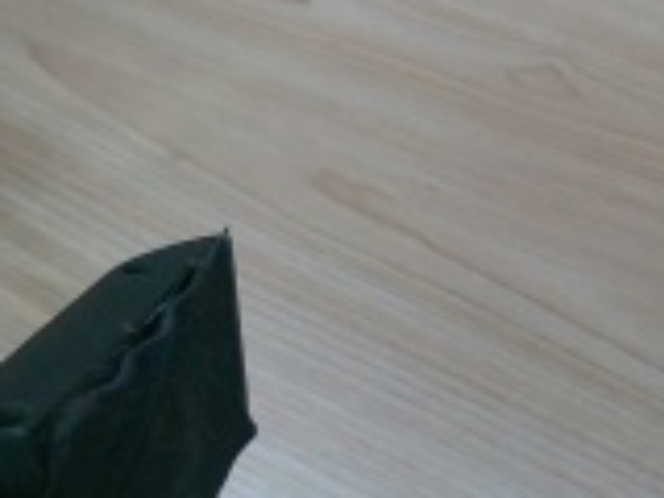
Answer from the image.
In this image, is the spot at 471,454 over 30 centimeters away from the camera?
no
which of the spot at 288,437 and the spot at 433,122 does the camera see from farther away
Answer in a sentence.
Between the spot at 288,437 and the spot at 433,122, the object deeper in the scene is the spot at 433,122.
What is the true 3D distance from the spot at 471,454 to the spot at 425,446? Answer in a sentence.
The vector from the spot at 471,454 to the spot at 425,446 has a length of 1.0 centimeters.
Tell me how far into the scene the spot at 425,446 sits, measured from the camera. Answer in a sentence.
Judging by eye, the spot at 425,446 is 19.5 centimeters from the camera.
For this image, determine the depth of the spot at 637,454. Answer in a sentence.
The spot at 637,454 lies at roughly 18.8 centimeters from the camera.
